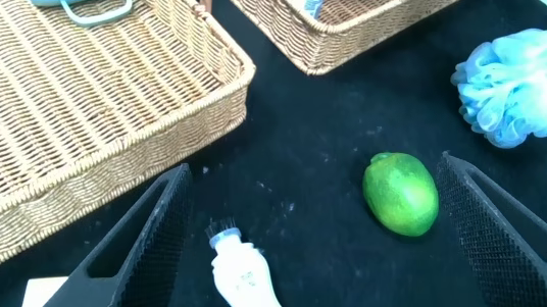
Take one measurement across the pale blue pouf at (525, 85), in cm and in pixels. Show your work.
Actual size ≈ 12.1 cm
Edge pixels: (510, 35), (542, 137)
Size in pixels = √((542 - 510)² + (137 - 35)²) = 107 px
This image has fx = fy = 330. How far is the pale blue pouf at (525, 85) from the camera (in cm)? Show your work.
Depth = focal length × actual size / size in pixels = 330 × 12.1 / 107 = 37.3 cm
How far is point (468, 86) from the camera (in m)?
0.387
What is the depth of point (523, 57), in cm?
35.8
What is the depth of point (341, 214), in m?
0.327
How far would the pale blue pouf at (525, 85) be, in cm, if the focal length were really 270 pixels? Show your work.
Depth = focal length × actual size / size in pixels = 270 × 12.1 / 107 = 30.5 cm
